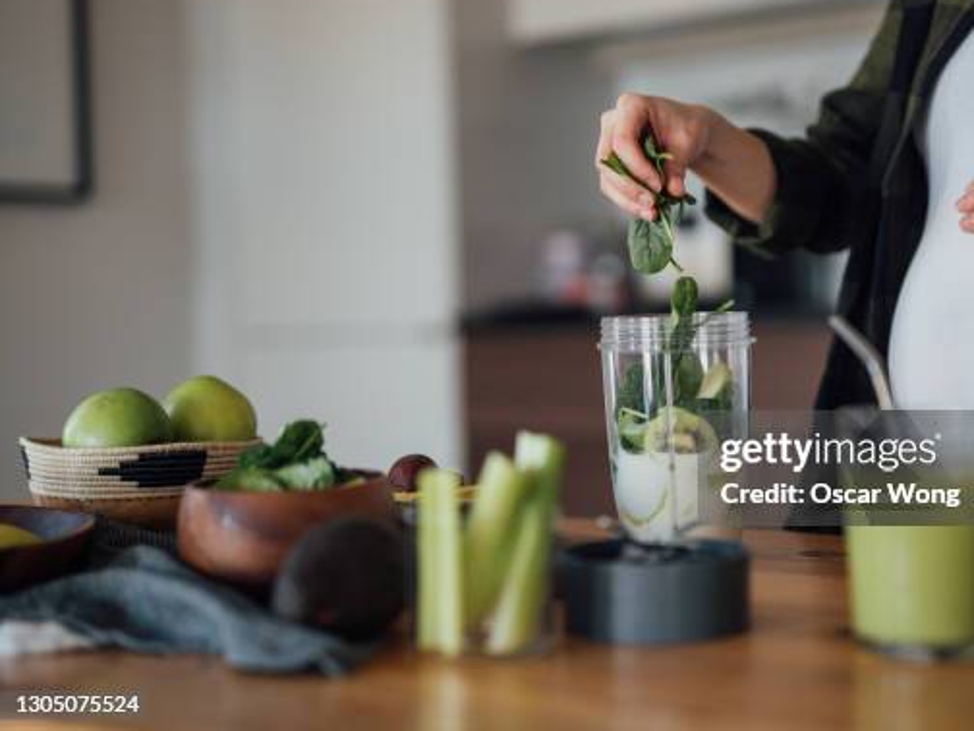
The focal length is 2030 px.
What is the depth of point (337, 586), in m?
1.157
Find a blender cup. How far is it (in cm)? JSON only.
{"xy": [673, 418], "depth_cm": 134.5}
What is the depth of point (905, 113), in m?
1.841
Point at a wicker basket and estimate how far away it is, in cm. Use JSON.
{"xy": [124, 476], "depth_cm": 141.5}
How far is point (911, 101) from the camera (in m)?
1.832
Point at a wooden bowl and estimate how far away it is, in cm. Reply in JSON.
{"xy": [265, 525], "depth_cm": 122.5}
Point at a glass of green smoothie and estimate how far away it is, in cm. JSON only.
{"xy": [928, 534], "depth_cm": 113.1}
